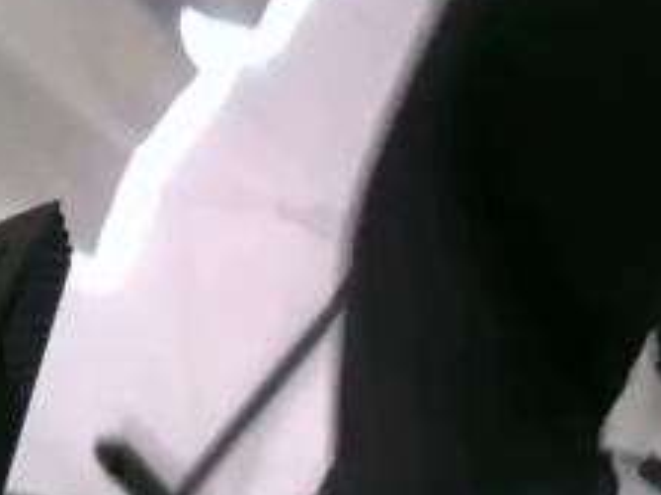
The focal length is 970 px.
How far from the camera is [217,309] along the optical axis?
1.187 m

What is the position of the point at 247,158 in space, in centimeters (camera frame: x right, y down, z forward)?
(-10.8, -11.6, 125.9)

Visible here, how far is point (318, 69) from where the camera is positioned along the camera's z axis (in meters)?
1.275

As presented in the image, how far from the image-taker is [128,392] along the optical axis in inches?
46.59

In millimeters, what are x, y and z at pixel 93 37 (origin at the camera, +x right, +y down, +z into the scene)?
(-279, -248, 1139)

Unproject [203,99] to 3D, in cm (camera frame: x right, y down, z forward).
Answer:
(-17.0, -19.8, 129.0)

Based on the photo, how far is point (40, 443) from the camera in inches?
46.85

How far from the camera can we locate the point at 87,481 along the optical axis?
1.156 meters

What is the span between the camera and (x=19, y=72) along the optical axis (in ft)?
3.604

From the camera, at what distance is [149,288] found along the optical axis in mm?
1231

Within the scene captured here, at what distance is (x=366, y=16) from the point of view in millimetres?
1282

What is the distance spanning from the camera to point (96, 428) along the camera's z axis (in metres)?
1.178
